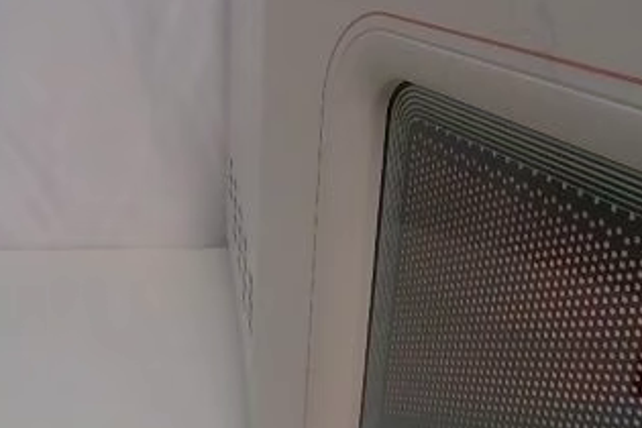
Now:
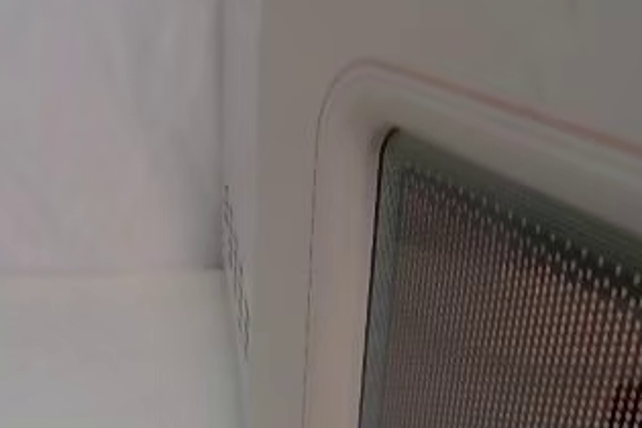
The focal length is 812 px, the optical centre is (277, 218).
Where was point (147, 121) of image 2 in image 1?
[153, 98]
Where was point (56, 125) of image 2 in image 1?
[61, 100]
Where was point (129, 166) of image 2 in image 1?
[134, 143]
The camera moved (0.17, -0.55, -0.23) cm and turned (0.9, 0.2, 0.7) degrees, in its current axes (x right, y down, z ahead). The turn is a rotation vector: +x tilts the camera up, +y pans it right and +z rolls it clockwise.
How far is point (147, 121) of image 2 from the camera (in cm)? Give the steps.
In image 1: (153, 98)
Lens distortion: small
Corrected for the turn = (153, 98) rotated by (-0.9, -0.2, -0.7) degrees = (149, 112)
Disparity in y = 112 − 121 = -9 px, too small to triangulate
Depth ≈ 53.6 cm
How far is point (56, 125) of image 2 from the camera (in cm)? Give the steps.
In image 1: (61, 100)
Lens distortion: small
Corrected for the turn = (61, 100) rotated by (-0.9, -0.2, -0.7) degrees = (57, 116)
Disparity in y = 116 − 125 = -9 px, too small to triangulate
Depth ≈ 52.8 cm
